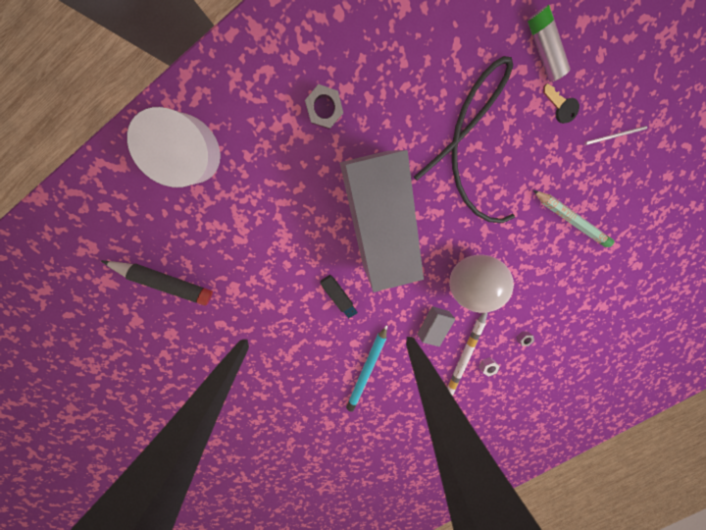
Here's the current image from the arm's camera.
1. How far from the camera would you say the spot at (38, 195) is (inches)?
About 8.4 inches
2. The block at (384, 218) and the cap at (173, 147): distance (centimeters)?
About 15.9 centimeters
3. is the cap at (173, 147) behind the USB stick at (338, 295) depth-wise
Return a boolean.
False
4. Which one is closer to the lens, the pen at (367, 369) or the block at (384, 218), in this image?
The block
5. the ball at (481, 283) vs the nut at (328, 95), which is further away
The ball
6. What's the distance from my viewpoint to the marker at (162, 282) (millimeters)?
About 238 millimeters
